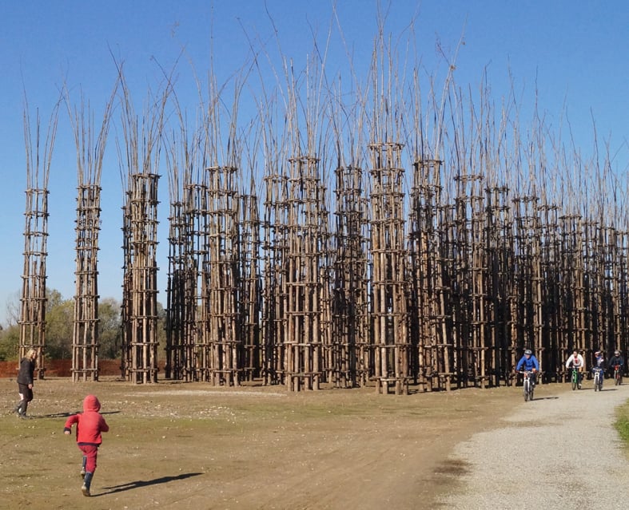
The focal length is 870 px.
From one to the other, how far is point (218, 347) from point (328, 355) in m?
4.50

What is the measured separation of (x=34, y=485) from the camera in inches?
415

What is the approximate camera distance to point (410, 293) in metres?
31.8

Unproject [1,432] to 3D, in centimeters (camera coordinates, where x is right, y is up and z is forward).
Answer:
(-581, -330, 1611)

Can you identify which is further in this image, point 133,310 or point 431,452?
point 133,310

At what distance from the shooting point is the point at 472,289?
100 feet

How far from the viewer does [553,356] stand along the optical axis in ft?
121

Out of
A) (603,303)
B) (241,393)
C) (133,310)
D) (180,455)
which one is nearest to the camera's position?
(180,455)

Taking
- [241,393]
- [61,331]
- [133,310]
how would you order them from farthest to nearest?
1. [61,331]
2. [133,310]
3. [241,393]

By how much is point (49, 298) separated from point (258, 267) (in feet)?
125

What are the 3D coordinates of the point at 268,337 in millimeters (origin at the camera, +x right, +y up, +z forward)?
(-1776, -3153, 33188)

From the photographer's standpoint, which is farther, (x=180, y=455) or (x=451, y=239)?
(x=451, y=239)

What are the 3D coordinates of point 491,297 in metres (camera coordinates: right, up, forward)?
(6.41, -1.54, 31.45)

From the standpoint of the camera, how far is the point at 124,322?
35000mm

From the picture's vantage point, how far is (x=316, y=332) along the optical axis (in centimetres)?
2736

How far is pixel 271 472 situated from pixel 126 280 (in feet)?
83.4

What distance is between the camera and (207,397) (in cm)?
2561

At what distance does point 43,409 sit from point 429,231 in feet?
45.6

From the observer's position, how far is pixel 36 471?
1164 cm

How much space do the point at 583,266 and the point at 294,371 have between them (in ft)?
58.2

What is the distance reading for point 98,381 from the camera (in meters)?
33.1

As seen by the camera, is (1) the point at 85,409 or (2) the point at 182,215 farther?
(2) the point at 182,215

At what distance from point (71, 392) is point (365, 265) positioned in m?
12.4
